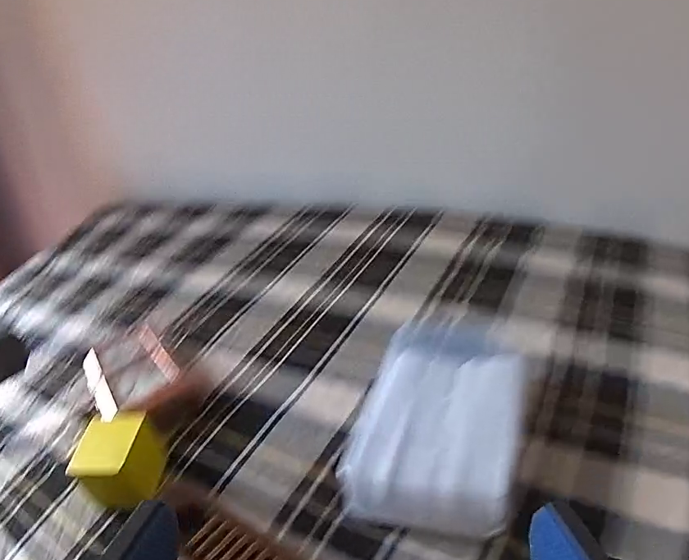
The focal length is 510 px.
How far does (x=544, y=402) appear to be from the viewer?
18.1cm

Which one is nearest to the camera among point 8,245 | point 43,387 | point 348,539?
point 348,539

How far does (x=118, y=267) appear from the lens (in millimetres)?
375

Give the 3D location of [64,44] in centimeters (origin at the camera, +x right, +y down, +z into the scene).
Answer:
(-29.5, -26.7, 44.2)

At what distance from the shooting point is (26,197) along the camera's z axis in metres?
0.640

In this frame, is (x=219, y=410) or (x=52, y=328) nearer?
(x=219, y=410)

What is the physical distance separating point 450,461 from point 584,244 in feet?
0.629

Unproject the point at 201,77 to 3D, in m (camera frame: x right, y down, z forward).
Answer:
(-0.117, -0.173, 0.388)

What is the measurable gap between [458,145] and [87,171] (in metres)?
0.432

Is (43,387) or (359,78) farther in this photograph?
(359,78)

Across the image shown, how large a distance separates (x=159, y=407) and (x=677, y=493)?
204mm

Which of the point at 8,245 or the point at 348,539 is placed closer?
the point at 348,539

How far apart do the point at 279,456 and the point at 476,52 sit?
250 millimetres

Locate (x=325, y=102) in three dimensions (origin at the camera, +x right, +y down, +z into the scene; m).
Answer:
(-0.014, -0.129, 0.348)

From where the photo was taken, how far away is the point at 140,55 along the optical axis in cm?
40.4

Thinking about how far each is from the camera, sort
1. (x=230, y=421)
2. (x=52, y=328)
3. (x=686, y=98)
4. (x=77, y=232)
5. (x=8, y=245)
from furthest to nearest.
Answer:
1. (x=8, y=245)
2. (x=77, y=232)
3. (x=52, y=328)
4. (x=686, y=98)
5. (x=230, y=421)

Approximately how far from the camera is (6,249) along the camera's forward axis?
772 mm

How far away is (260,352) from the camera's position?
0.791ft

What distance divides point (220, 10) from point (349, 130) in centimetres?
14.4

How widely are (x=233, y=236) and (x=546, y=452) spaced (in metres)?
0.281

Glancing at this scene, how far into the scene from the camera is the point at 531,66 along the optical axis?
0.871ft

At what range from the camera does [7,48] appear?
48.9cm

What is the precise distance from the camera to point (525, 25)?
9.99 inches
